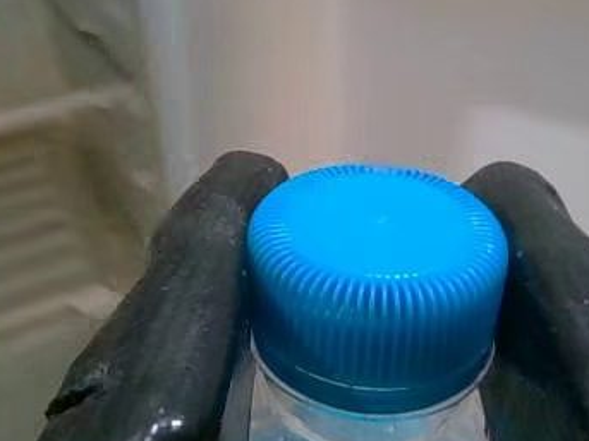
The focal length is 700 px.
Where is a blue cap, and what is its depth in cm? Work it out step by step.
Location: (375, 263)
Endpoints: (253, 289), (502, 289)
Apparent span = 502 − 253 = 249 px
True span ≈ 2.6 cm
Distance = focal length × true span / apparent span = 700 × 2.6 / 249 = 7.3 cm
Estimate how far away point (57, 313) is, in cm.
52.0
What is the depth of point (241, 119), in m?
0.256
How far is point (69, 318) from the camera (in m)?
0.521
